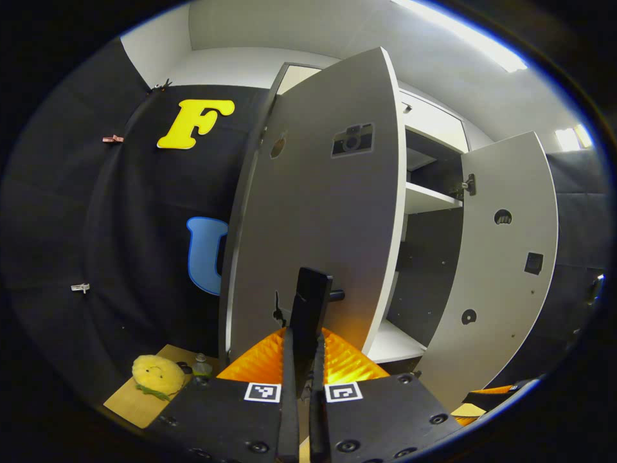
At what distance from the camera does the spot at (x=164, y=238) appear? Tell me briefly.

Looks like 56.2 centimetres.

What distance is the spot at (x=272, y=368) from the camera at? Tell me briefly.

7.9 centimetres.

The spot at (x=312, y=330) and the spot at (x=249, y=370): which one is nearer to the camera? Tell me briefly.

The spot at (x=249, y=370) is in front.

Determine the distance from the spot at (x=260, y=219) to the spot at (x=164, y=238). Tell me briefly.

I'd say 51.2 centimetres.

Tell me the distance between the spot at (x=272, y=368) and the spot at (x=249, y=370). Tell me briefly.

That's roughly 1.1 centimetres.

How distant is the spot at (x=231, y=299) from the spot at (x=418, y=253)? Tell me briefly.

Looks like 50.3 centimetres.

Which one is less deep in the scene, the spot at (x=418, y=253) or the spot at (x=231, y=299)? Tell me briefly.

It looks like the spot at (x=231, y=299) is nearer.

